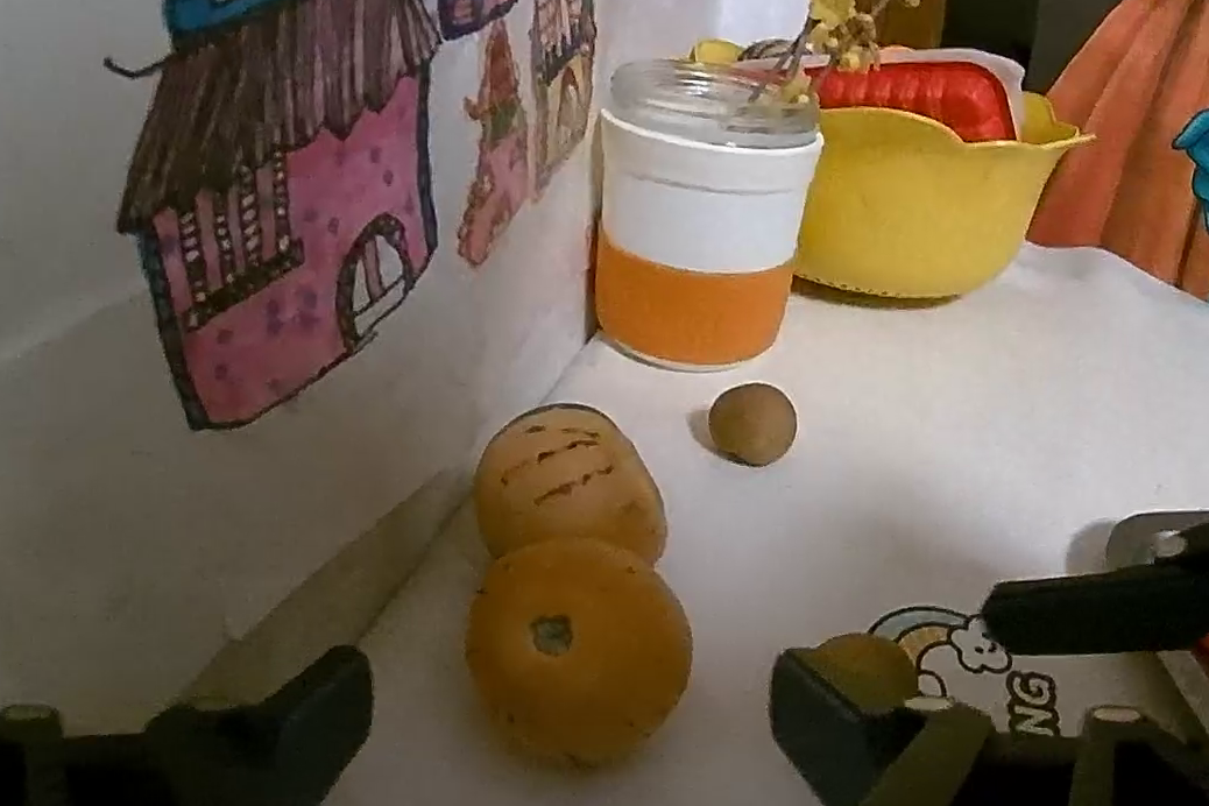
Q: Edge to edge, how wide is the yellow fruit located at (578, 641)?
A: about 1.8 in
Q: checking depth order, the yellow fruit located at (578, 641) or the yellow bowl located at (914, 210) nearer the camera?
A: the yellow fruit
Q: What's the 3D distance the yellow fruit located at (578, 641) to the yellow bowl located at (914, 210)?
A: about 10.6 in
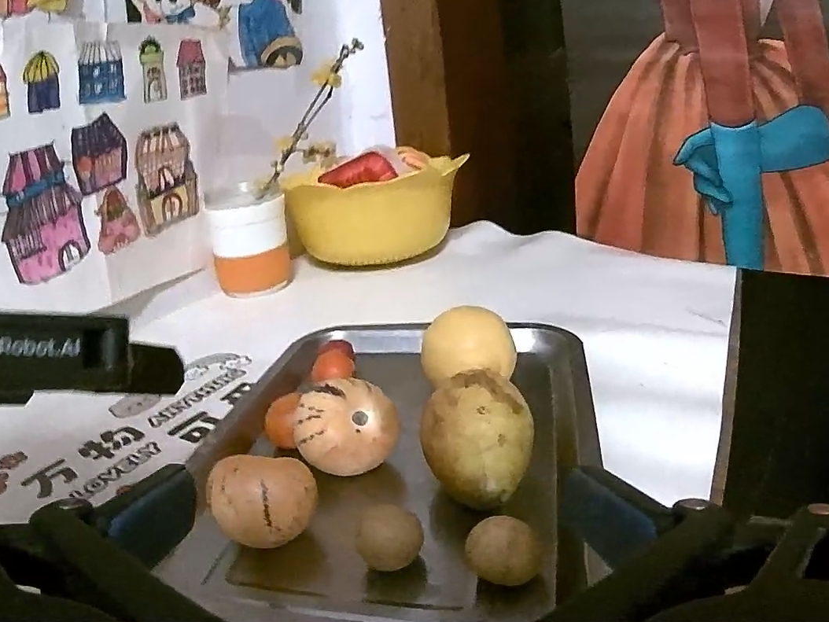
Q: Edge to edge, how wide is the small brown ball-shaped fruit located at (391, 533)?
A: about 1.0 in
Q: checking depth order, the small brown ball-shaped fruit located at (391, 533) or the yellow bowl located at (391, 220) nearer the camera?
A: the small brown ball-shaped fruit
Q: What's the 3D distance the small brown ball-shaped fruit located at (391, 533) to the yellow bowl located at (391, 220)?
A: about 16.1 in
